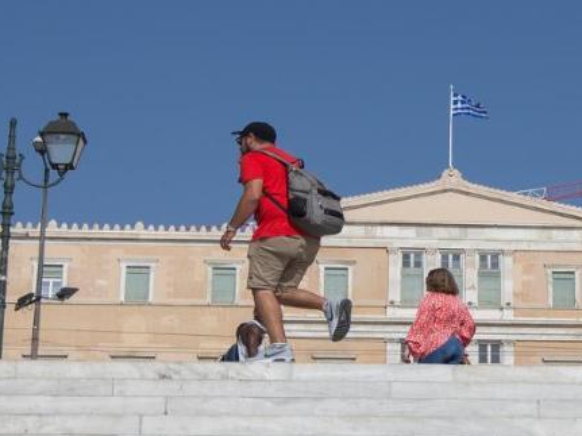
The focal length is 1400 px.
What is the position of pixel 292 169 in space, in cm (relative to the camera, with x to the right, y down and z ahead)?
(2, -34, 991)

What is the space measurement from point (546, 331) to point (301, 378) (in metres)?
44.6

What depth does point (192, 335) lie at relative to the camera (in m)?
52.9

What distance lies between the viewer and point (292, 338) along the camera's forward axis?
160ft

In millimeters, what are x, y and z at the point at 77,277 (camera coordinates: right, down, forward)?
(-7866, 2258, 53895)

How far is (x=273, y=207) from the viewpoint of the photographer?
32.2 ft

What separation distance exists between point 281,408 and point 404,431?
0.88 metres

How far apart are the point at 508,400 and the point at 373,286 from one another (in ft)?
149

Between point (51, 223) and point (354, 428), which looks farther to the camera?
point (51, 223)

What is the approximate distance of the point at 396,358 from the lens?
2057 inches

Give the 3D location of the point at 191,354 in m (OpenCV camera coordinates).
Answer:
(-3.65, 5.05, 52.54)

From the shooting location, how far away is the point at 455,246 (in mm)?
53693

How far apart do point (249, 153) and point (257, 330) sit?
210 centimetres

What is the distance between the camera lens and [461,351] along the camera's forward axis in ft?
34.3

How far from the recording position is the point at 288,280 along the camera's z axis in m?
9.87

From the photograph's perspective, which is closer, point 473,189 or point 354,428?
point 354,428

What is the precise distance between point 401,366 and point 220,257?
1742 inches

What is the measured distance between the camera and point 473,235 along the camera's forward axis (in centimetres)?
5378

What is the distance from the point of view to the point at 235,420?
24.6ft

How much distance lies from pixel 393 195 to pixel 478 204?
132 inches
